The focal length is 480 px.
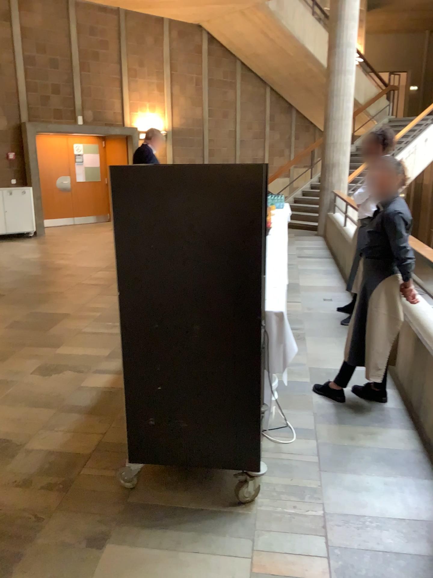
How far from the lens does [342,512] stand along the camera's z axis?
217 cm

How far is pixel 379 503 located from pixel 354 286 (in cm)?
126

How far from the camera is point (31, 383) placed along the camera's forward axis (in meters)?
3.42

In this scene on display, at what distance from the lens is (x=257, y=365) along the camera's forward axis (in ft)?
6.78

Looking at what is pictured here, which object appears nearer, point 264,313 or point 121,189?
point 121,189

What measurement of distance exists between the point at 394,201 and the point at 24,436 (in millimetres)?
2530

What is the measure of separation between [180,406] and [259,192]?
1007 millimetres

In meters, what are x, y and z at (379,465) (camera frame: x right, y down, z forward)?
(0.84, 0.92, 2.50)

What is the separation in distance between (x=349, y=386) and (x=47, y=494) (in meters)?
1.94

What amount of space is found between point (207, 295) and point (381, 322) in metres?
1.37

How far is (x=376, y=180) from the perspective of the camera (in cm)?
281

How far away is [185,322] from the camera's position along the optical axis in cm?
206

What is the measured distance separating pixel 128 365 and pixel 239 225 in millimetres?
792

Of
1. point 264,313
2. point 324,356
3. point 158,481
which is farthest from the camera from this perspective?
point 324,356

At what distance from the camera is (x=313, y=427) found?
2.86 meters

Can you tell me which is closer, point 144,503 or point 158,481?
point 144,503

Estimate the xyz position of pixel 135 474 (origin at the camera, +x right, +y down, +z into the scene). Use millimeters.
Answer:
(-400, 909, 2346)

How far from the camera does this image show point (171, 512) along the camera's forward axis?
217 cm

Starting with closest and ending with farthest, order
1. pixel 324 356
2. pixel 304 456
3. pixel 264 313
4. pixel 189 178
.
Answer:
pixel 189 178 → pixel 264 313 → pixel 304 456 → pixel 324 356

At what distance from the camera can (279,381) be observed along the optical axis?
3309 mm

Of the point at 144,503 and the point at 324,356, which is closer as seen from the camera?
the point at 144,503

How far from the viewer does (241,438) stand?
218 cm

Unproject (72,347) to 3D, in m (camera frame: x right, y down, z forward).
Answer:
(-1.22, 0.51, 4.06)
